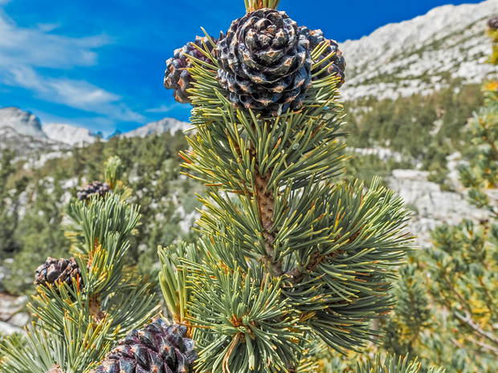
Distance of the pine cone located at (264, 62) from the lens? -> ~18.8 centimetres
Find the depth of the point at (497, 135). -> ~23.3 centimetres
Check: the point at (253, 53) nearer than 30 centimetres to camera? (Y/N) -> Y
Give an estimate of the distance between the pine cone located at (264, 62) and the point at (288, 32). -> ~2.2 centimetres
